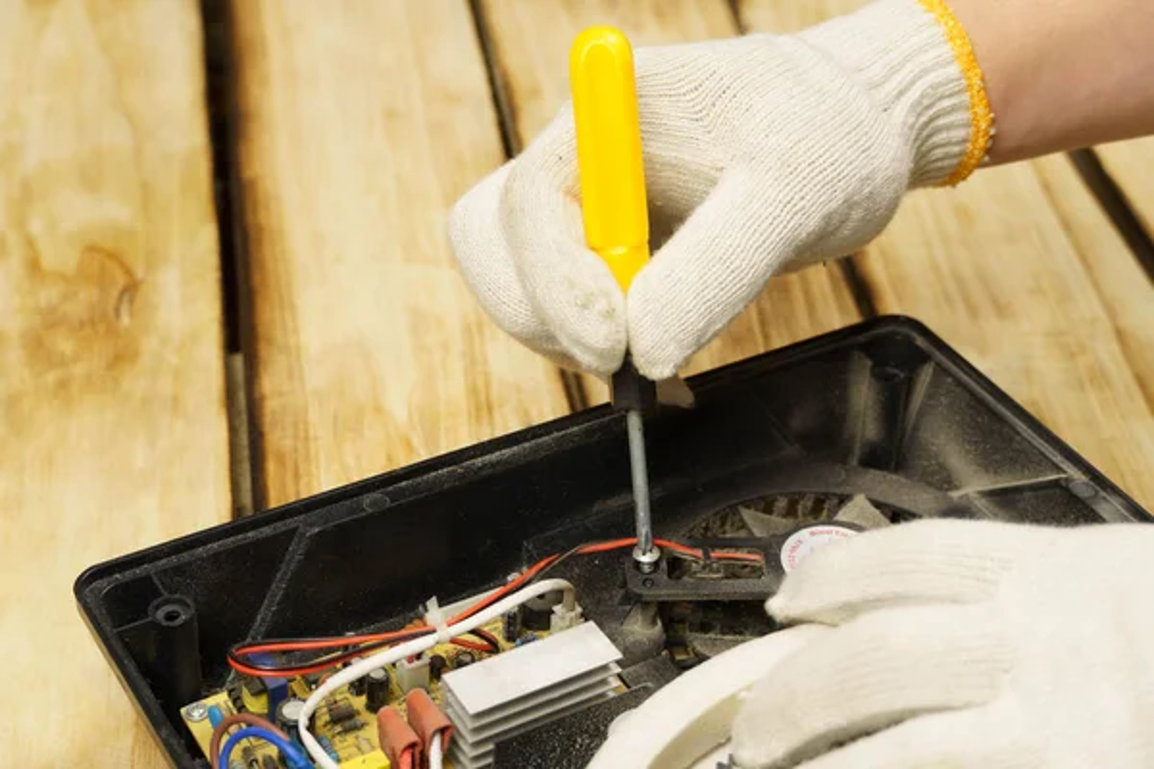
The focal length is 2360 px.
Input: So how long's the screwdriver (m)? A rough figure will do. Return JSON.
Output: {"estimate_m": 0.17}
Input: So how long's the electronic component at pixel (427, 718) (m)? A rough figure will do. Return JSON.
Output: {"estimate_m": 0.02}
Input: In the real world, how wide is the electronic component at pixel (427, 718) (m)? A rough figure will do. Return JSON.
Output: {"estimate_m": 0.01}
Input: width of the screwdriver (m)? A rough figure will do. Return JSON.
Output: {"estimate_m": 0.02}
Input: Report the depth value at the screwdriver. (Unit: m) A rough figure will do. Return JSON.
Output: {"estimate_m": 0.76}
